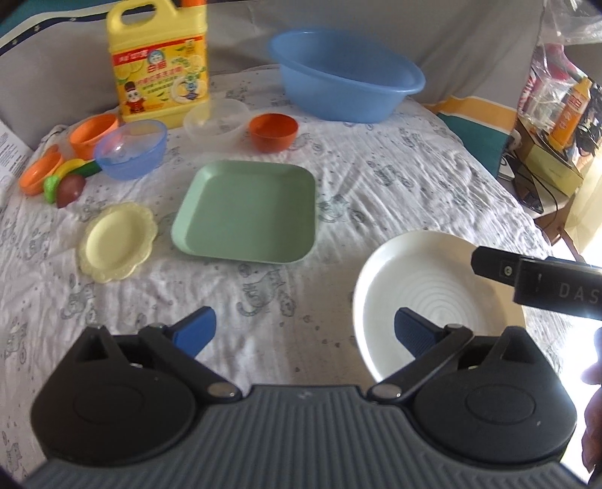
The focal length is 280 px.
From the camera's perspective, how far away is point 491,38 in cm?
39.7

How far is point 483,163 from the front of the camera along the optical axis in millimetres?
481

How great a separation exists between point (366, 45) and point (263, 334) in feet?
1.846

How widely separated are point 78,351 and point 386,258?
24.6cm

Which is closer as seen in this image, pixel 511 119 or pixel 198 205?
pixel 198 205

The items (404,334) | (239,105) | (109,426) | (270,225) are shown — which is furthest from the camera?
(239,105)

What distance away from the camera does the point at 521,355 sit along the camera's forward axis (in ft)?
0.217

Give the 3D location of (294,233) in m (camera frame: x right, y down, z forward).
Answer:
(-0.010, -0.008, 0.280)

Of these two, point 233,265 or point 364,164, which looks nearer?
point 233,265

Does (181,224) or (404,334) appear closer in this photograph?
(404,334)

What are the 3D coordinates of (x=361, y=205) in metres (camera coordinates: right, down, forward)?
(0.066, -0.041, 0.314)

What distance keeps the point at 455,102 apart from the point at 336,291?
559 millimetres

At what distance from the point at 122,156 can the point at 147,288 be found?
0.681 ft

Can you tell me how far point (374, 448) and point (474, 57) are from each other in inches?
28.69

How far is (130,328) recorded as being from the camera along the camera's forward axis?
0.199 m

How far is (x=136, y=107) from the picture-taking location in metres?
0.335

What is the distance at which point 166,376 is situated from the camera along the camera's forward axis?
0.199 feet

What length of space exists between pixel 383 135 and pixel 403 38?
0.963 ft

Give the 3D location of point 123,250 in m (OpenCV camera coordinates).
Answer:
(-0.184, 0.010, 0.243)

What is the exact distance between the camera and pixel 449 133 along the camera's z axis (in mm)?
472

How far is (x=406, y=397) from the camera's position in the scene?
59mm

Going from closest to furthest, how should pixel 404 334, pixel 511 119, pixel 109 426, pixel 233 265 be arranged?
pixel 109 426, pixel 404 334, pixel 233 265, pixel 511 119

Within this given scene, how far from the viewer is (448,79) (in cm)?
51.9
